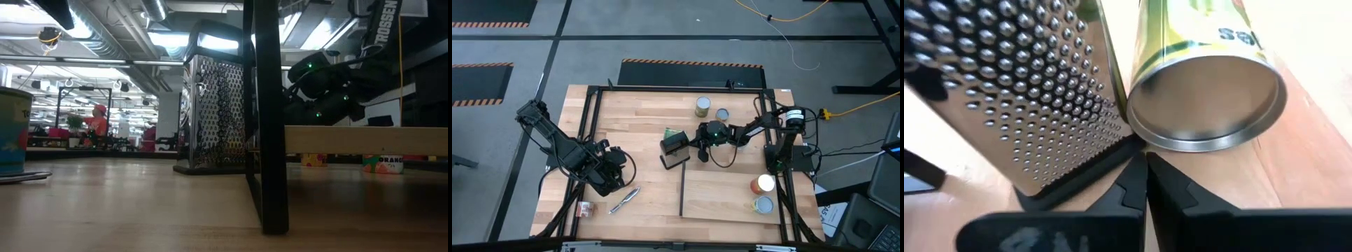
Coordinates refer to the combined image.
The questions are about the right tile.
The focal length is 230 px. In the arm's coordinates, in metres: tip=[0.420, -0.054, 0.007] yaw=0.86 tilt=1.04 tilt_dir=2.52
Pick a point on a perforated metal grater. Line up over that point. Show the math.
Perforated metal grater: at (1016, 91)
Going straight down, the gripper lands at: (1152, 181)
Error right in the picture ≈ -0.040 m
Error up in the picture ≈ 0.000 m
Picture right, in the arm's axes = (cos(yaw), sin(yaw)) = (cos(0.86), sin(0.86)) = (0.652, 0.758)
Picture up, in the arm's axes = (-sin(yaw), cos(yaw)) = (-0.758, 0.652)
Move = error right × picture right + error up × picture up = -0.040 × (0.652, 0.758) + 0.000 × (-0.758, 0.652) = (-0.026, -0.030) m
Goal = tip + move = (0.420, -0.054) + (-0.026, -0.030) = (0.394, -0.084) m
Distance to move = √((-0.026)² + (-0.030)²) = 0.040 m
Already lined up (within 0.02 m)? 0.040 ≥ 0.02, so no
